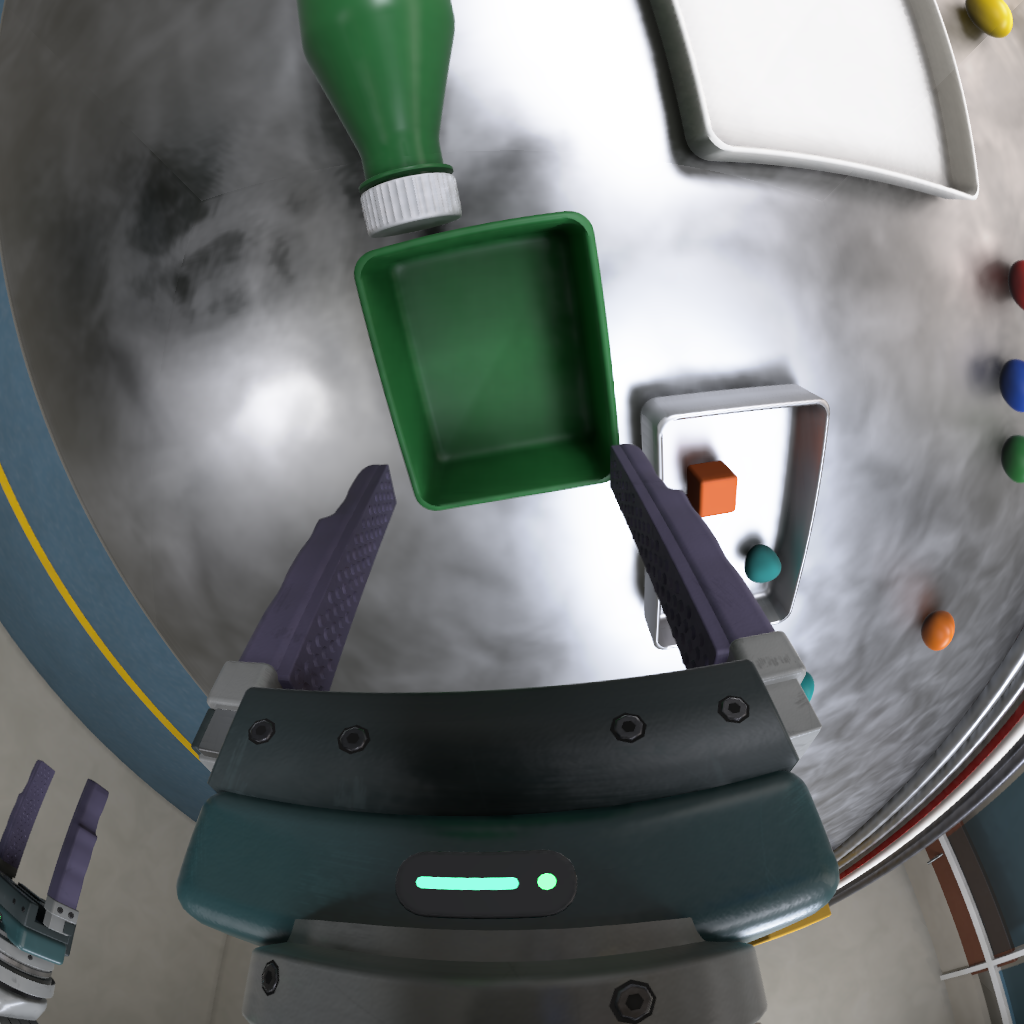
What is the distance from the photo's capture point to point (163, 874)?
2235mm

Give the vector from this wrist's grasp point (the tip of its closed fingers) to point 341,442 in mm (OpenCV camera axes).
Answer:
(-77, -19, 41)

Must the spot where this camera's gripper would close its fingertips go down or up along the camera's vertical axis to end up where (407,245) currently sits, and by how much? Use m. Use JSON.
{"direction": "up", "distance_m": 0.072}

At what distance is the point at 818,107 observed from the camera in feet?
0.391

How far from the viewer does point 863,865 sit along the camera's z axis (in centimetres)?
79.9

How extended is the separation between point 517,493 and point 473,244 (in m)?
0.102

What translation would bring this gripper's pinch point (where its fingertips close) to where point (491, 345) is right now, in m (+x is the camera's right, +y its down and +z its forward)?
(-0.004, -0.056, 0.018)

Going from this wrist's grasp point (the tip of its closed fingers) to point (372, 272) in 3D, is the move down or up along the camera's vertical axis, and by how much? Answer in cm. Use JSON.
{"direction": "up", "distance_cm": 7.1}

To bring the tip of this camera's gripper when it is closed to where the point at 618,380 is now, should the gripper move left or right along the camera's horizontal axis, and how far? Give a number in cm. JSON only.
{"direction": "right", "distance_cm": 5.2}

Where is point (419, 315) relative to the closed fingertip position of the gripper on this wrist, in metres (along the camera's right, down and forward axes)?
(-0.034, -0.068, 0.010)

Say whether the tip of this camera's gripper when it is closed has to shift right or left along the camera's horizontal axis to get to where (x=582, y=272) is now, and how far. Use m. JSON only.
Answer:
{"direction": "right", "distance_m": 0.030}

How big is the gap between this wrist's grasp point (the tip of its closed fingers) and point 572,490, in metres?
0.066

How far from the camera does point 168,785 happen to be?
247.0 centimetres

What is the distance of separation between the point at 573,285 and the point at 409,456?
0.096 m

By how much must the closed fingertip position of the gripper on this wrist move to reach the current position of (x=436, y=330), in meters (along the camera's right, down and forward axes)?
(-0.027, -0.062, 0.013)

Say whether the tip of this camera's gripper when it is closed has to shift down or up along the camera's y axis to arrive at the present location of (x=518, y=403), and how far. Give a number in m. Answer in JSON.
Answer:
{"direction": "up", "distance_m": 0.034}

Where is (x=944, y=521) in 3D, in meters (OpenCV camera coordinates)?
(0.331, 0.007, 0.242)

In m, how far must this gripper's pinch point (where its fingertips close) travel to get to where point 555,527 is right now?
0.076

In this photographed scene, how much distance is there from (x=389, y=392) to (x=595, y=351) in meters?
0.076

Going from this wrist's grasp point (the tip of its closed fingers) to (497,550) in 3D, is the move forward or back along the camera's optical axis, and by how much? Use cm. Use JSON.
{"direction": "forward", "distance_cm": 7.4}
